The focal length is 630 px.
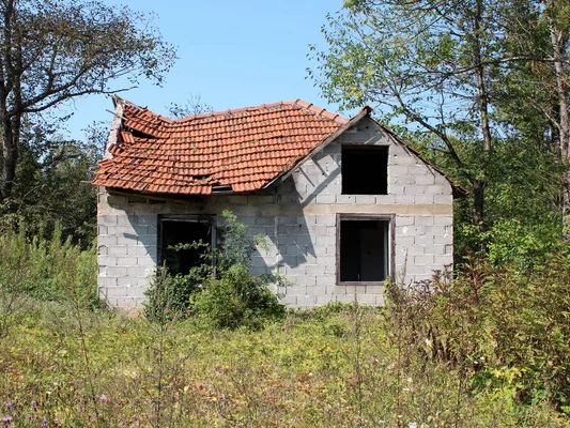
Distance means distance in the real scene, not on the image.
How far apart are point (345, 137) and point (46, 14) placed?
16324 mm

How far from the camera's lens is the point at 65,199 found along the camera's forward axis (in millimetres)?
27076

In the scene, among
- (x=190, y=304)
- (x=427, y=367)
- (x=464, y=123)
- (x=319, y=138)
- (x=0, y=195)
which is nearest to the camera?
(x=427, y=367)

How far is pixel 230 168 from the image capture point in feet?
45.0

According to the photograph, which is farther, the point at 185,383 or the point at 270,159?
the point at 270,159

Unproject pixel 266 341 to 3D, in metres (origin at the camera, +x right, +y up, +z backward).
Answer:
(-0.27, -1.92, -9.40)

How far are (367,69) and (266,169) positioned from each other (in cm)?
451

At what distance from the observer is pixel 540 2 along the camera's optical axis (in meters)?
16.5

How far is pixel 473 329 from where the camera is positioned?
20.8ft

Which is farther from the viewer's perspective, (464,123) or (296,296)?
(464,123)

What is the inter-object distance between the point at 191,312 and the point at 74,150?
19.1 meters

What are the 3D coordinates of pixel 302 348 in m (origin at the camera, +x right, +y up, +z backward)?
(0.24, -1.89, -8.81)

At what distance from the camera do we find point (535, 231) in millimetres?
15035

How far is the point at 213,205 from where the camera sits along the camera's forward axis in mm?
13213

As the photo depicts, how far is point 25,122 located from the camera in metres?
27.3

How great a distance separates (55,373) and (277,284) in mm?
6905

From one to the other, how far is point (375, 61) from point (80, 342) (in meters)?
12.0

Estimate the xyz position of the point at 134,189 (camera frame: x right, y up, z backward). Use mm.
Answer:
(-2977, 475, -12378)

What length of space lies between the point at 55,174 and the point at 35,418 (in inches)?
976

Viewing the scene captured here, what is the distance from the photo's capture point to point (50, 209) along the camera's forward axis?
85.5 feet

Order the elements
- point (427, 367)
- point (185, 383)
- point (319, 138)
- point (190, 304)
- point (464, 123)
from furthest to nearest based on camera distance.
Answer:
1. point (464, 123)
2. point (319, 138)
3. point (190, 304)
4. point (185, 383)
5. point (427, 367)

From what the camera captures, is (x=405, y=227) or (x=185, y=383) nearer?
(x=185, y=383)

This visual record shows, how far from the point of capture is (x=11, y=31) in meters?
23.6
